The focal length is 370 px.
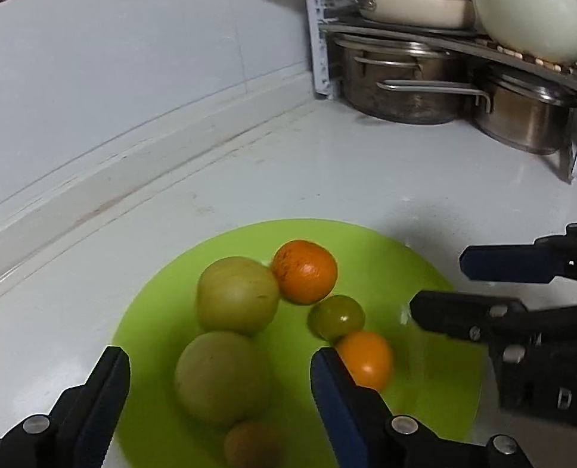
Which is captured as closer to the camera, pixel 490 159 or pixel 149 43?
pixel 149 43

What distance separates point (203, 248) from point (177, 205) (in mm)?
103

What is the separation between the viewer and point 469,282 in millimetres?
249

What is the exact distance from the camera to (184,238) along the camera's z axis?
30.6 centimetres

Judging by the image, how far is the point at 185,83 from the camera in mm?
388

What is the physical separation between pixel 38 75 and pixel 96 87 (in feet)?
0.210

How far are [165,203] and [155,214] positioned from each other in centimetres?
1.7

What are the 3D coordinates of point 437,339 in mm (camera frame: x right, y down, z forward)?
(90, 60, 198)

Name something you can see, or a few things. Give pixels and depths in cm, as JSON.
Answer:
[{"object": "green plate", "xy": [433, 392], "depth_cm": 17.3}, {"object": "green tomato", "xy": [338, 316], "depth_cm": 20.1}, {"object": "pot rack", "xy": [465, 47], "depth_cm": 35.8}, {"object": "small brown fruit", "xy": [253, 447], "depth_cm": 14.3}]

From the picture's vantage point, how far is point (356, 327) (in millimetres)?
199

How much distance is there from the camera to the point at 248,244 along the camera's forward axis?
268 millimetres

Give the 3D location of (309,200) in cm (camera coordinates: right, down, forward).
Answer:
(2.0, -3.0, 33.7)

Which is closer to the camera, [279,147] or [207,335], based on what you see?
[207,335]

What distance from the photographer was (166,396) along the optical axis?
178mm

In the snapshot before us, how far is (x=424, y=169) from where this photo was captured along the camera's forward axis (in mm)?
375

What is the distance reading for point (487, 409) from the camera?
17.3 centimetres

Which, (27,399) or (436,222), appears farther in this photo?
(436,222)

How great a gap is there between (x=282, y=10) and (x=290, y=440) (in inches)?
20.08
